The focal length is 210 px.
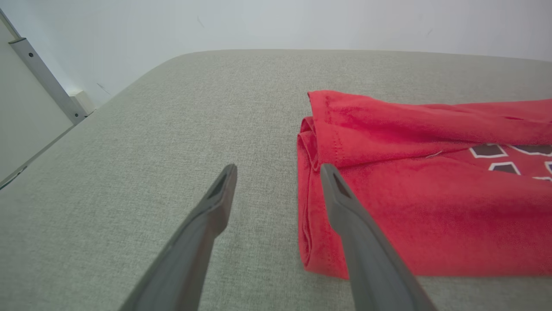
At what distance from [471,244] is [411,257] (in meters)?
0.038

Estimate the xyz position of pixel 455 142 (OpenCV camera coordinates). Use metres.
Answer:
(0.143, -0.018, 0.164)

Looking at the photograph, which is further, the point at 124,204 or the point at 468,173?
the point at 124,204

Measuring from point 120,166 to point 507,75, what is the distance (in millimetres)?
483

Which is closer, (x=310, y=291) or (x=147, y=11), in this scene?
(x=310, y=291)

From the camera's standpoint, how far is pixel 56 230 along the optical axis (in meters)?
0.159

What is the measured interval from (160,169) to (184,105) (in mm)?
102

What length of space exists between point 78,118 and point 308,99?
0.883 meters

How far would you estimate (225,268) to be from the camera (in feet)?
0.442

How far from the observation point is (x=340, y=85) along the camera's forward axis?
25.6 cm

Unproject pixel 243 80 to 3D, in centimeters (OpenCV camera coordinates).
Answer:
(-4.7, -11.7, 28.7)

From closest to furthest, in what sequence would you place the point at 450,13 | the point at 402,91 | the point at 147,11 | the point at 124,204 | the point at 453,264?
the point at 453,264 → the point at 124,204 → the point at 402,91 → the point at 450,13 → the point at 147,11

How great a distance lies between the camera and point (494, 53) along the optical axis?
1.614ft

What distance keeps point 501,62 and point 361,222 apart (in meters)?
0.426

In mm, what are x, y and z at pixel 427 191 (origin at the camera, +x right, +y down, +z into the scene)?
(101, 18, 138)

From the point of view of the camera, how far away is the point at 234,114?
0.229 meters

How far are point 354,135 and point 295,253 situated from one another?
0.310 feet

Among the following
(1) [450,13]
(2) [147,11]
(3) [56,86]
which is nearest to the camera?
(1) [450,13]

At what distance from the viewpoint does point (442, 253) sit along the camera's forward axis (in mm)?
121

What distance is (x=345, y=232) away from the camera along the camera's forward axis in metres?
0.079

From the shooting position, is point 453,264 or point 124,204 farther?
point 124,204

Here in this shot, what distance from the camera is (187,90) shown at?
0.281m

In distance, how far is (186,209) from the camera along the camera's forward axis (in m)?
0.159
